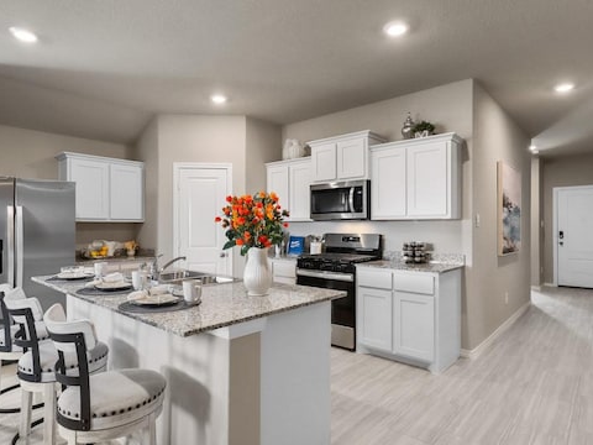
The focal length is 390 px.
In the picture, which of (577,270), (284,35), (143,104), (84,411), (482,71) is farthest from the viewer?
(577,270)

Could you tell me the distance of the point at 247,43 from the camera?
10.1 ft

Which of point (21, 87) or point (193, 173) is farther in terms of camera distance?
point (193, 173)

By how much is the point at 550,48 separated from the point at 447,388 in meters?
2.87

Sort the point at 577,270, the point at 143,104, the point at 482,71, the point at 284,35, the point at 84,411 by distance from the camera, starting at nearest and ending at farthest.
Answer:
the point at 84,411
the point at 284,35
the point at 482,71
the point at 143,104
the point at 577,270

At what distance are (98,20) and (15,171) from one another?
2.79 meters

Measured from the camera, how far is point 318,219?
181 inches

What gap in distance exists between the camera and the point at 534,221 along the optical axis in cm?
775

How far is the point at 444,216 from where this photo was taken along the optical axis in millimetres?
3690

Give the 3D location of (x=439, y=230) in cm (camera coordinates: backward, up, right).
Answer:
(-401, -8, 148)

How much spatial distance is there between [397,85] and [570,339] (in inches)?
136

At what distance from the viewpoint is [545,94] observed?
426 cm

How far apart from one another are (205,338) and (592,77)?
434 cm

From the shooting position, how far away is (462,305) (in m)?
3.81

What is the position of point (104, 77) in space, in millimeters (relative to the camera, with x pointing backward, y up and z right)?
(-3758, 1421, -1880)

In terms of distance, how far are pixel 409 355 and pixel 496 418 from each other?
3.16ft

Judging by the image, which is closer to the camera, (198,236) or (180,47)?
(180,47)

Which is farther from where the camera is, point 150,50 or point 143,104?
point 143,104

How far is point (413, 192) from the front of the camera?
3873 mm

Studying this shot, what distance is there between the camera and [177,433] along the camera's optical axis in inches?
75.5

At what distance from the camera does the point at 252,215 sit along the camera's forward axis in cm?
205

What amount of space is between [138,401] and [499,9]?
3.09 m

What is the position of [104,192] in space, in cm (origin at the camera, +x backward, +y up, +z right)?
(-477, 38, -239)
